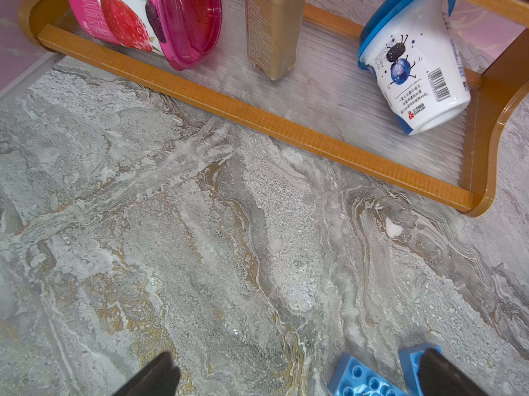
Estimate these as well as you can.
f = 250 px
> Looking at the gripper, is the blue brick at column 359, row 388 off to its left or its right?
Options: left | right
right
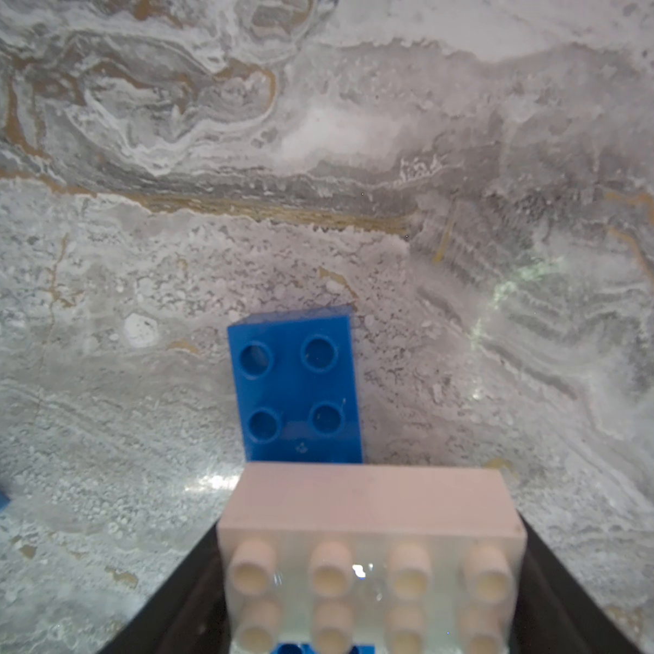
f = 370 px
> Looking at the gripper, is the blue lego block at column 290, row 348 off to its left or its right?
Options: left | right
left
